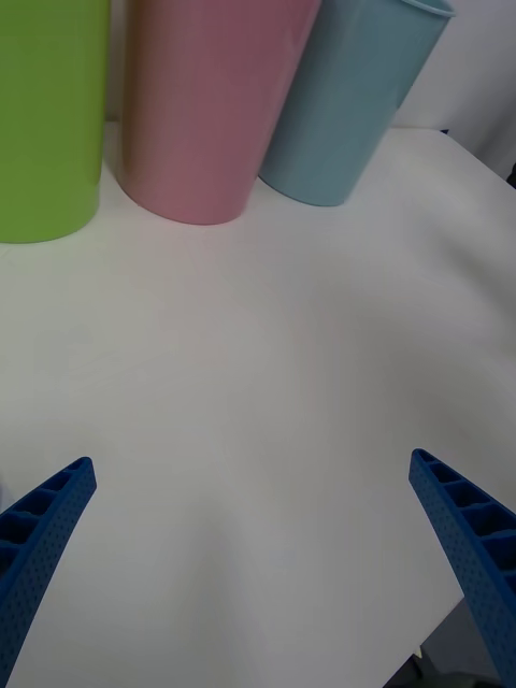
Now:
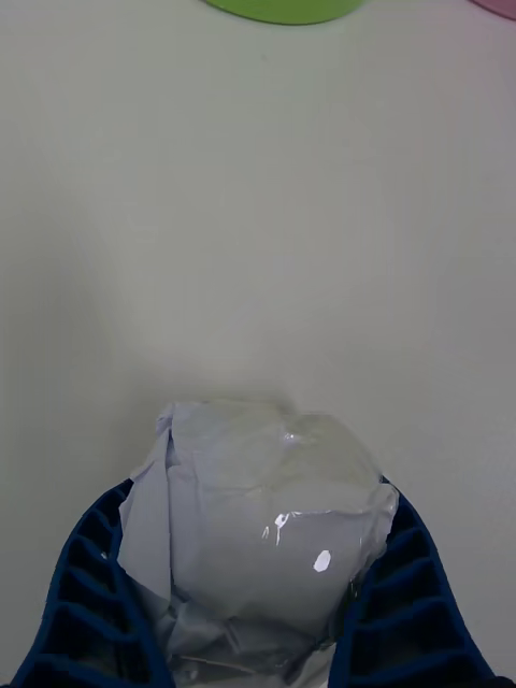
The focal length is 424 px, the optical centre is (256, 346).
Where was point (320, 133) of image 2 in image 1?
[43, 304]
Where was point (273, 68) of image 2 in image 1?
[14, 269]
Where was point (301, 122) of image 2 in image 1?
[30, 298]
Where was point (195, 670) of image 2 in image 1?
out of view
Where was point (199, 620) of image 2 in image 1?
out of view
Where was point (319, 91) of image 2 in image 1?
[46, 279]
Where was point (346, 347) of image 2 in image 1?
[41, 428]
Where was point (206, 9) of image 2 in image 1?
out of view
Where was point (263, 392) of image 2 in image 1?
out of view
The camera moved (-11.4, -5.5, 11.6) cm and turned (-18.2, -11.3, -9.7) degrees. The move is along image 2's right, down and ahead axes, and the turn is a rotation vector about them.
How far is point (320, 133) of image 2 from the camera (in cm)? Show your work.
Same point in image 1: (43, 304)
Lens distortion: small
Corrected for the turn = (43, 304) rotated by (18.2, 11.3, 9.7) degrees = (146, 137)
Parallax in x = 146 - 320 = -174 px
Pixels from centre = 146 - 256 = -110 px
Depth = (focal length × move right - pixels from centre × move ahead) / parallax = (424 × (-11.4) - (-110) × 11.6) / (-174) = (-4833.6 - (-1276)) / (-174) = -3557.6 / (-174) = 20.4 cm
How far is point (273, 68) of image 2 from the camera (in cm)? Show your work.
Same point in image 1: (14, 269)
Lens distortion: small
Corrected for the turn = (14, 269) rotated by (18.2, 11.3, 9.7) degrees = (120, 94)
Parallax in x = 120 - 273 = -153 px
Pixels from centre = 120 - 256 = -136 px
Depth = (focal length × move right - pixels from centre × move ahead) / parallax = (424 × (-11.4) - (-136) × 11.6) / (-153) = (-4833.6 - (-1577.6)) / (-153) = -3256 / (-153) = 21.3 cm
